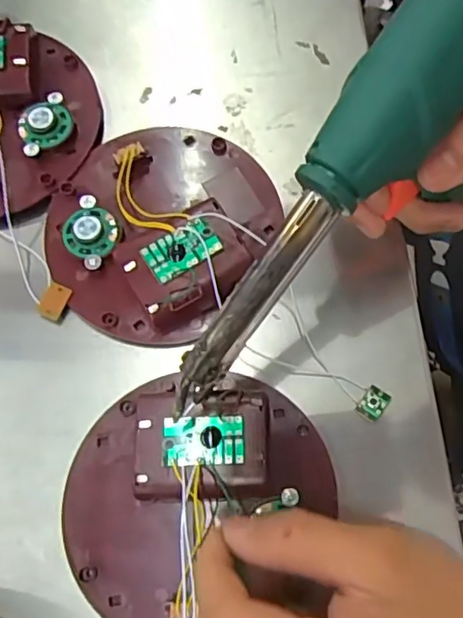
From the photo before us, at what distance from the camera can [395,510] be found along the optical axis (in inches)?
21.89

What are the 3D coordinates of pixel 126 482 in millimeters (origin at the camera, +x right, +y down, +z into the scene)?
(-48, 81, 268)

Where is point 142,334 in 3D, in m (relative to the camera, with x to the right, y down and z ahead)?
(-0.044, 0.014, 0.294)

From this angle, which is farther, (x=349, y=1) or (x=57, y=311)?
(x=349, y=1)

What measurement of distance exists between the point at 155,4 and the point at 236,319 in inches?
9.69

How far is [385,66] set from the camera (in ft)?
0.686

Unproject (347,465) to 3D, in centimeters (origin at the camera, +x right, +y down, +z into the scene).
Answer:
(12.4, 16.6, 58.8)

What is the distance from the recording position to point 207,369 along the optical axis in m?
0.222

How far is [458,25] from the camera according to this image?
0.660ft

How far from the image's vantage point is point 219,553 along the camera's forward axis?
0.681ft

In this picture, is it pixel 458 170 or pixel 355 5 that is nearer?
pixel 458 170

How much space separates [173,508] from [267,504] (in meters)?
0.043

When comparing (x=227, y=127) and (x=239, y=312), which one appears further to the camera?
(x=227, y=127)

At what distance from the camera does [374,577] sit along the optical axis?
188mm

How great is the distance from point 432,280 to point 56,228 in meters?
0.314

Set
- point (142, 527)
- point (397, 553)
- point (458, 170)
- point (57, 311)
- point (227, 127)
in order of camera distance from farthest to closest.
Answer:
point (227, 127) > point (57, 311) > point (142, 527) > point (458, 170) > point (397, 553)

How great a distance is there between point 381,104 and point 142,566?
21.6 cm

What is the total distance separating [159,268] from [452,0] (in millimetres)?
166

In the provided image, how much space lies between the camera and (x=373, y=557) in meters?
0.194

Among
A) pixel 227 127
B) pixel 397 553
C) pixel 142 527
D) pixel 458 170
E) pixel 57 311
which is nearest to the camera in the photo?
pixel 397 553

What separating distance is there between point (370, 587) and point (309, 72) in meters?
0.284

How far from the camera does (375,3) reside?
785 mm

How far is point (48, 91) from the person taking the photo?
33.6 cm
